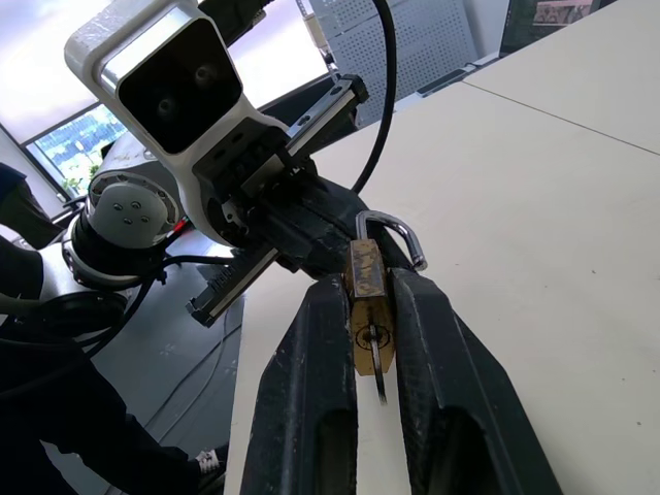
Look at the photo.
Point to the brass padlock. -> (366, 299)
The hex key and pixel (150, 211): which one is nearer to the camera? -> I'd need a view that shows the hex key, and this one doesn't.
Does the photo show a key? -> yep
